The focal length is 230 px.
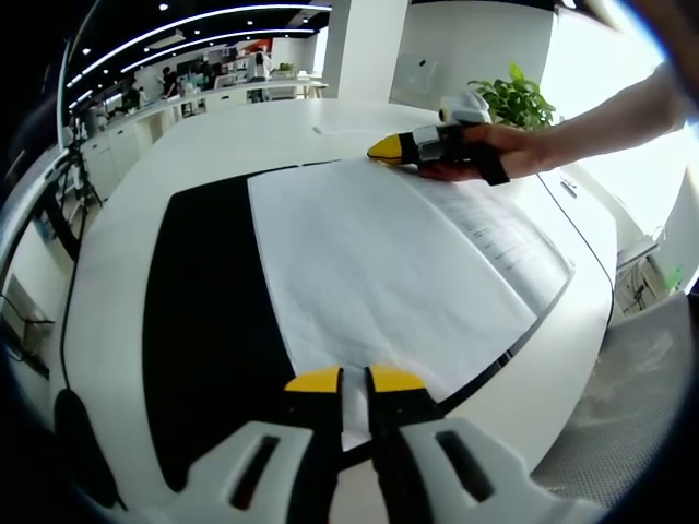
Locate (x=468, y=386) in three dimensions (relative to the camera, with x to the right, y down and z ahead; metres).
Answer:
(0.074, 0.081, 0.120)

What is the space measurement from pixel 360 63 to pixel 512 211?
2.84 meters

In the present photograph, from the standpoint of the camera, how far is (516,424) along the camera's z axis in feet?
0.32

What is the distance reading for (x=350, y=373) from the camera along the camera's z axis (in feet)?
0.40

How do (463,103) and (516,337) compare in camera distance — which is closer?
(516,337)

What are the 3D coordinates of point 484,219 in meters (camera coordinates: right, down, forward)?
(0.156, -0.050, 0.241)

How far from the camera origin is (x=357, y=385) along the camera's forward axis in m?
0.12

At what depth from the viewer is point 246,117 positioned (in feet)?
1.74

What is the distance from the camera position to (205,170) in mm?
276

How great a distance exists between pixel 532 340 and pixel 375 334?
5.62 inches

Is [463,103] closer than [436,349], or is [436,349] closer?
[436,349]

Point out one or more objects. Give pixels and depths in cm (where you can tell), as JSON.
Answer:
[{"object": "folder", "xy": [209, 329], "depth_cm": 12.7}, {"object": "printed page", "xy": [497, 234], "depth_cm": 22.5}, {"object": "glossy white table", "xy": [110, 284]}]

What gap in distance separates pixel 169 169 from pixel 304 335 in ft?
1.26

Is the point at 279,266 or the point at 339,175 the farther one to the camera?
the point at 339,175

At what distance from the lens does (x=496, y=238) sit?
0.719 ft

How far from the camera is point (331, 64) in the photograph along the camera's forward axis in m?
2.07

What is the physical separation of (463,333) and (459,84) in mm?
3175

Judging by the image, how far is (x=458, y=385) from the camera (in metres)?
0.12
